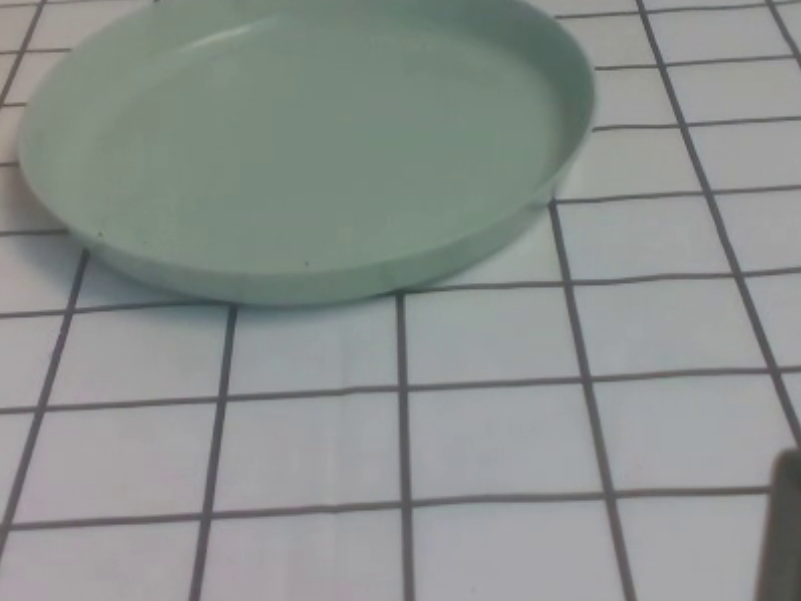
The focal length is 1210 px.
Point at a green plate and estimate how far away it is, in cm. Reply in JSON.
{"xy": [292, 135], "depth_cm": 41.3}
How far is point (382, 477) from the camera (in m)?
0.30
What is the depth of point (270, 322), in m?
0.34
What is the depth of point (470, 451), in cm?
30.3
